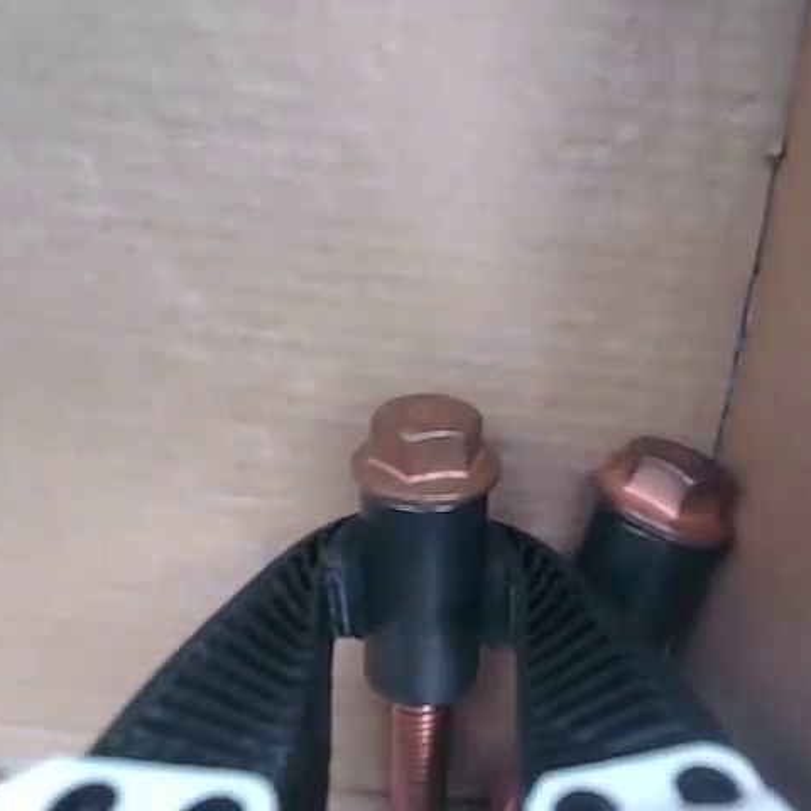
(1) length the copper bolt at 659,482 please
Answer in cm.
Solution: Around 2.0 cm long.
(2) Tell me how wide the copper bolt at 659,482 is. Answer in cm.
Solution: I'd estimate 1.4 cm.
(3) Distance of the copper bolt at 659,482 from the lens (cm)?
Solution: About 11.1 cm.
